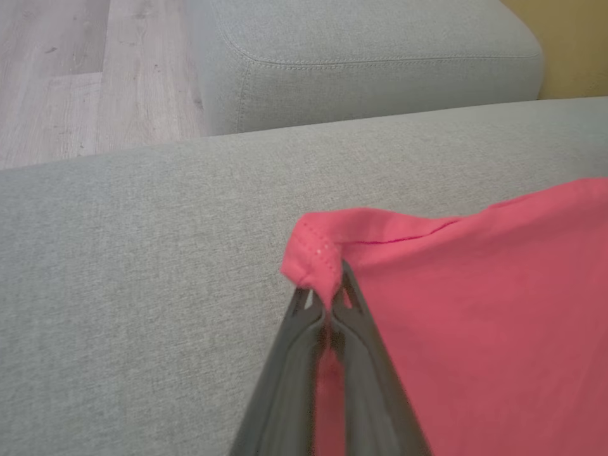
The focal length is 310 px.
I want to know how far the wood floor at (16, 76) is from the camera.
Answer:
87.2 centimeters.
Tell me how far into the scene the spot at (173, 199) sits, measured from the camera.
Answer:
21.0 centimeters.
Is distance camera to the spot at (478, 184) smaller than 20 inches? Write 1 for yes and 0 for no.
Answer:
1
